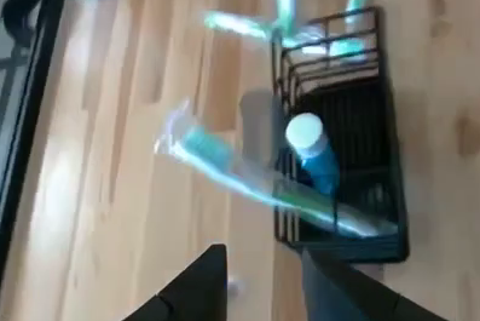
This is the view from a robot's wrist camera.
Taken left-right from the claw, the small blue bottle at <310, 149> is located 1.6 inches to the right.
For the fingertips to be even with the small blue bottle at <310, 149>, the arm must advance 5.8 inches.
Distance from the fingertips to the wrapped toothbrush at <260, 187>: 4.7 inches.
